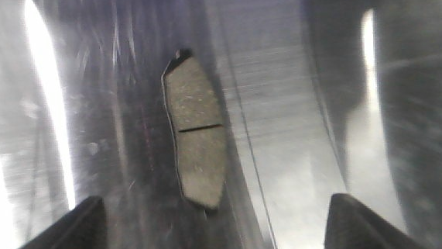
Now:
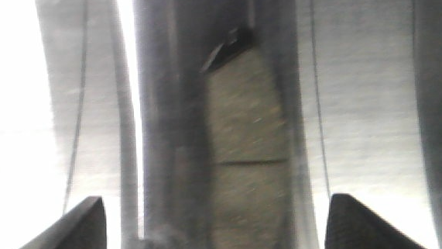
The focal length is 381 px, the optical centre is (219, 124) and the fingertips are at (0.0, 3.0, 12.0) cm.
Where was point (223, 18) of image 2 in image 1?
[170, 44]
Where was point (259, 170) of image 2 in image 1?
[205, 132]
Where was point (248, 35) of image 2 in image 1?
[186, 52]
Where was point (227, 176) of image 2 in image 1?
[185, 139]
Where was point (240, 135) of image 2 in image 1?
[190, 110]
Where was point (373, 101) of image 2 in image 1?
[275, 85]
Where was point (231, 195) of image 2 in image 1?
[189, 152]
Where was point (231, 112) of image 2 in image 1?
[183, 96]
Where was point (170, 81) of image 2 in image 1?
[141, 85]
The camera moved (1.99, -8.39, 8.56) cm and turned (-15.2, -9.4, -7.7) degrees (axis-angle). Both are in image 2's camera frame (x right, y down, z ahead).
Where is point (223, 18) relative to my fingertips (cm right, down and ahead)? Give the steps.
Same point in image 1: (170, 44)
Lens distortion: small
Without the rotation = (170, 44) rotated by (15.2, 9.4, 7.7) degrees = (251, -72)
Parallax in y = -72 - 18 = -90 px
Pixels from centre = -72 - 124 = -196 px
Depth = (focal length · move down - pixels from centre · move ahead) / parallax = (381 · (-8.39) - (-196) · 8.56) / (-90) = (-3196.59 - (-1677.76)) / (-90) = -1518.83 / (-90) = 16.9 cm
Right of the camera = (x - centre x) · depth / focal length = (223 - 219) · 16.9 / 381 = 0.2 cm
Down from the camera = (y - centre y) · depth / focal length = (18 - 124) · 16.9 / 381 = -4.7 cm
From the fingertips = (right, down, depth) - fingertips = (0.2, -4.7, 16.9) - (0.0, 3.0, 12.0) = (0.2, -7.7, 4.9) cm
Between the fingers? no
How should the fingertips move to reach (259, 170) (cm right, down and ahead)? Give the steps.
Same point in image 1: (205, 132)
Lens distortion: small
Without the rotation = (205, 132) rotated by (15.2, 9.4, 7.7) degrees = (275, 31)
Parallax in y = 31 - 170 = -139 px
Pixels from centre = 31 - 124 = -93 px
Depth = (focal length · move down - pixels from centre · move ahead) / parallax = (381 · (-8.39) - (-93) · 8.56) / (-139) = (-3196.59 - (-796.08)) / (-139) = -2400.51 / (-139) = 17.3 cm
Right of the camera = (x - centre x) · depth / focal length = (259 - 219) · 17.3 / 381 = 1.8 cm
Down from the camera = (y - centre y) · depth / focal length = (170 - 124) · 17.3 / 381 = 2.1 cm
From the fingertips = (right, down, depth) - fingertips = (1.8, 2.1, 17.3) - (0.0, 3.0, 12.0) = (1.8, -0.9, 5.3) cm
Between the fingers? no
